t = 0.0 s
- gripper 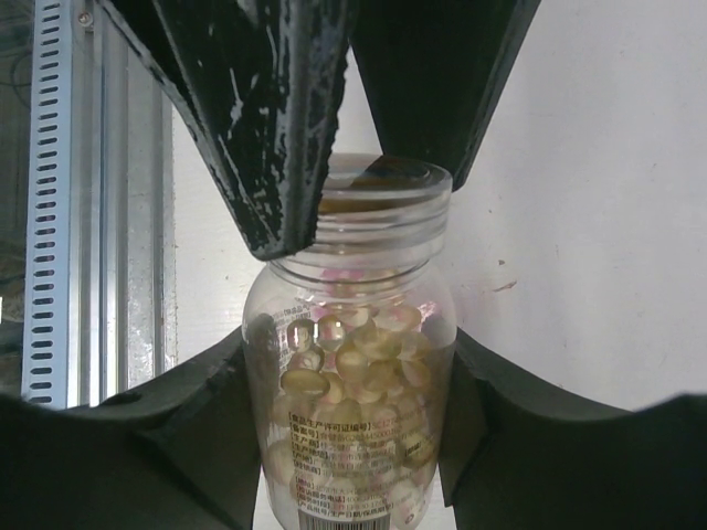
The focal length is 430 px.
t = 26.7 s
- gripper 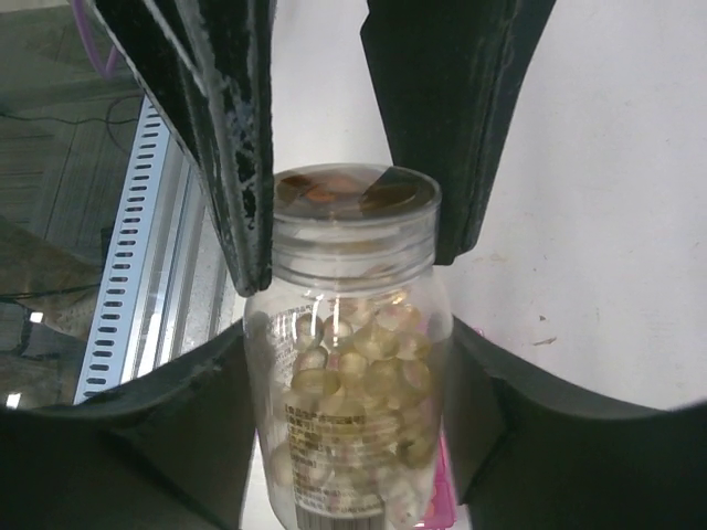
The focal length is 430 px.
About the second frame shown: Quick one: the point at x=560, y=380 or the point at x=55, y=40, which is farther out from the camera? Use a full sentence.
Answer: Depth comparison of the point at x=55, y=40 and the point at x=560, y=380: the farther is the point at x=55, y=40.
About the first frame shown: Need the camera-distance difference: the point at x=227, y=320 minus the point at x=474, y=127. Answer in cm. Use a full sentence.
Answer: The depth offset of the point at x=227, y=320 relative to the point at x=474, y=127 is 21.5 cm.
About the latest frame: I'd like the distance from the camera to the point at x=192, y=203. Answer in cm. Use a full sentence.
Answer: From the lens, the point at x=192, y=203 is about 38.0 cm away.
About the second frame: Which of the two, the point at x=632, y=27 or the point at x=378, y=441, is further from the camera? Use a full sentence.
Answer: Measured from the camera, the farther of the point at x=632, y=27 and the point at x=378, y=441 is the point at x=632, y=27.
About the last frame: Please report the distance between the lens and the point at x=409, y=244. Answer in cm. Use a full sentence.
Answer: The z-distance from the camera to the point at x=409, y=244 is 8.2 cm.
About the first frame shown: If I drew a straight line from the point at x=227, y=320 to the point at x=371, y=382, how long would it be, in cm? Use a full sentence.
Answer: The Euclidean distance from the point at x=227, y=320 to the point at x=371, y=382 measures 23.7 cm.
